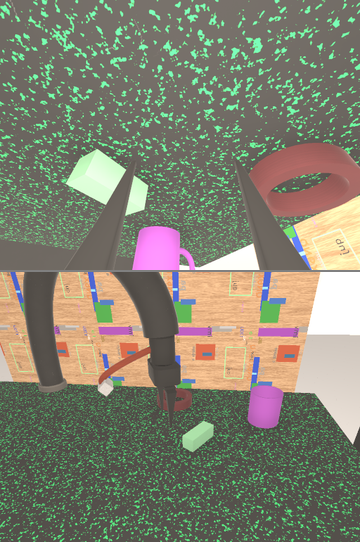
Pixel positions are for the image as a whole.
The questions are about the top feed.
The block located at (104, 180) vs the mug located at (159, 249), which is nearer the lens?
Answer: the block
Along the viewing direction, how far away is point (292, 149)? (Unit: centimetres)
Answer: 17.1 centimetres
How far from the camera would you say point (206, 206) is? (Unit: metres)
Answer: 0.260 metres
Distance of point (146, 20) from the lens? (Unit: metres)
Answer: 0.107 metres
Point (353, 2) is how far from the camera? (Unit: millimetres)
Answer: 99 millimetres
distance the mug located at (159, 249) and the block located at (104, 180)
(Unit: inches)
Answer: 7.1 inches
